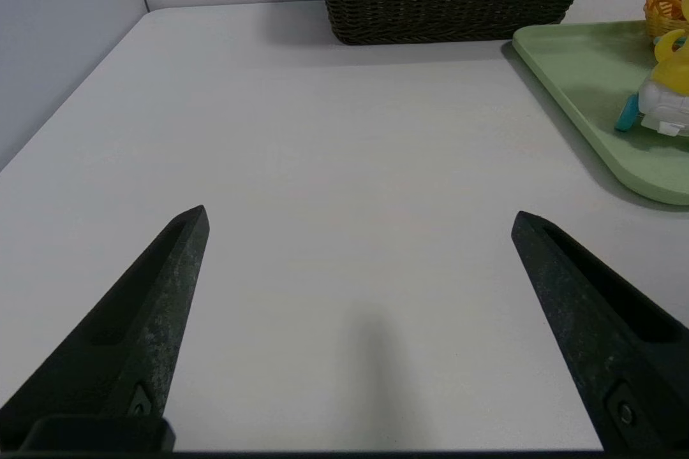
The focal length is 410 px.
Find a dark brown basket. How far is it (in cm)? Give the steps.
Location: (369, 21)
Edge pixels: (330, 22), (559, 22)
Apparent span = 559 - 330 = 229 px
Physical span ≈ 23.2 cm
Depth = focal length · physical span / apparent span = 410 · 23.2 / 229 = 41.5 cm
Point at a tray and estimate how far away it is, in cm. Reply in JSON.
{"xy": [591, 61], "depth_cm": 37.9}
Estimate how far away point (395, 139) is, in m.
0.307
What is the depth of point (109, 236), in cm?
25.1
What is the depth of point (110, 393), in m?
0.064
